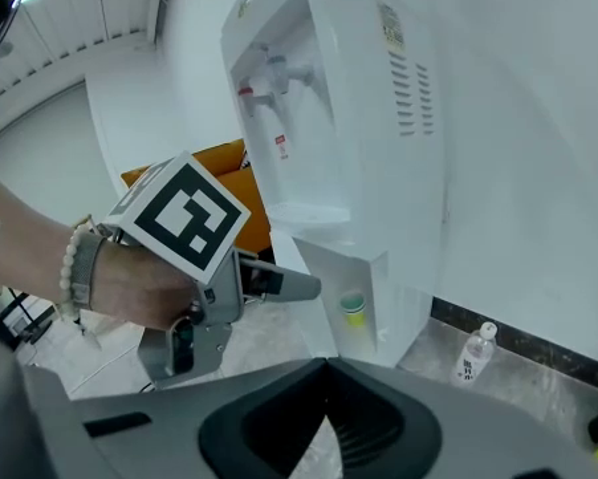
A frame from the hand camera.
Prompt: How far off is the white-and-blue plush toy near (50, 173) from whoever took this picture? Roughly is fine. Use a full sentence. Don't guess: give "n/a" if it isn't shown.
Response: n/a

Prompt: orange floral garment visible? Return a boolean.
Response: False

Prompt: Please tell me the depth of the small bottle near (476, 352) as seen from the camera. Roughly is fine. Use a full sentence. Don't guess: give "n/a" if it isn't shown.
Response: The small bottle near (476, 352) is at a depth of 0.26 m.

